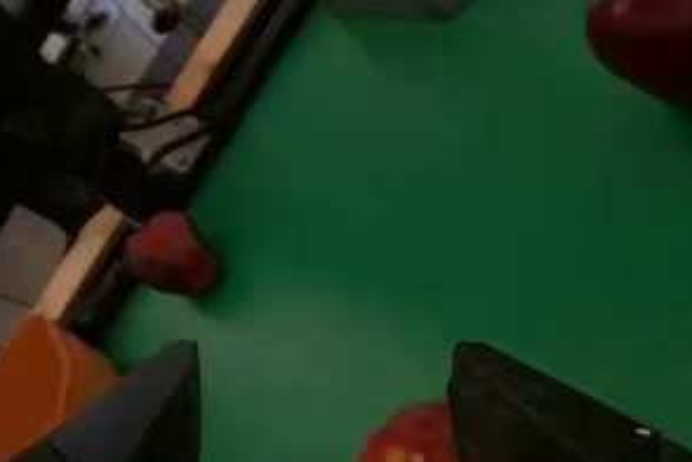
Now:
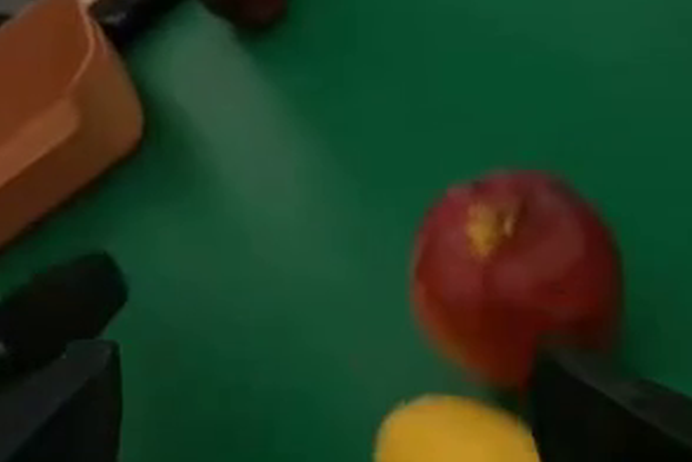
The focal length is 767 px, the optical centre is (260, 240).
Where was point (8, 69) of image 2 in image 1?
[5, 397]
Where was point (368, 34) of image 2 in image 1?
[293, 275]
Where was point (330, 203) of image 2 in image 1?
[304, 444]
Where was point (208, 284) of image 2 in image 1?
out of view
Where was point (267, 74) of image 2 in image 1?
[222, 334]
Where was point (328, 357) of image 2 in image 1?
out of view
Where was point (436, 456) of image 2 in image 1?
out of view
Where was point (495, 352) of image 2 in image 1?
out of view
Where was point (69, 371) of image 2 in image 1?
on the gripper
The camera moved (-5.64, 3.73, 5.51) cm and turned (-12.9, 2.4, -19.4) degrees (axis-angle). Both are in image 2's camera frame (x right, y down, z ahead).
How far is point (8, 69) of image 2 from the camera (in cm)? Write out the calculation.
Match in image 1: (5, 397)
Lens distortion: small
With the camera's turn undone = (5, 397) rotated by (12.9, -2.4, 19.4) degrees = (-38, 127)
Parallax in y = 127 - 69 = 58 px
Pixels from centre = 127 - 240 = -113 px
Depth = (focal length * move down - pixels from centre * move ahead) / parallax = (767 * 3.73 - (-113) * 5.51) / 58 = (2860.91 - (-622.63)) / 58 = 3483.54 / 58 = 60.1 cm
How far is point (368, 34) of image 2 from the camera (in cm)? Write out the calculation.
Match in image 1: (293, 275)
Lens distortion: small
With the camera's turn undone = (293, 275) rotated by (12.9, -2.4, 19.4) degrees = (277, 108)
Parallax in x = 277 - 368 = -91 px
Pixels from centre = 277 - 260 = 17 px
Depth = (focal length * move right - pixels from centre * move ahead) / parallax = (767 * (-5.64) - 17 * 5.51) / (-91) = (-4325.88 - 93.67) / (-91) = -4419.55 / (-91) = 48.6 cm
